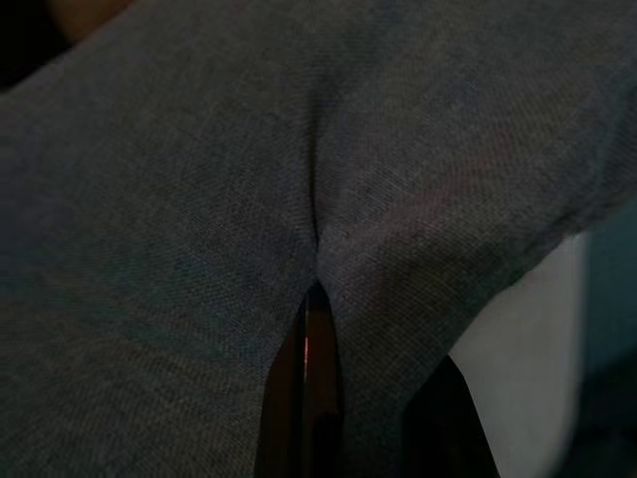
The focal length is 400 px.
Q: Of the cloth at x=250, y=179 and the spot at pixel x=474, y=187, which sits deeper in the scene?
A: cloth at x=250, y=179
Q: Of the spot at pixel x=86, y=349 and the spot at pixel x=321, y=393, which sits deeper in the scene?
A: spot at pixel x=86, y=349
Q: Of the spot at pixel x=185, y=64 and the spot at pixel x=336, y=176, which sits deeper in the scene?
A: spot at pixel x=185, y=64
Q: Could you estimate how far the spot at pixel x=227, y=201 is from the camera? Use cm. Roughly is fine. Just the number.
A: 11
Q: How far away does the spot at pixel x=86, y=316 sit from the point where this was shot? Use cm. Roughly is fine. Just the number.
A: 11
Q: What distance separates the spot at pixel x=321, y=393 from the cloth at x=250, y=179? Use cm. Roughly is fine. Just the number.
A: 6
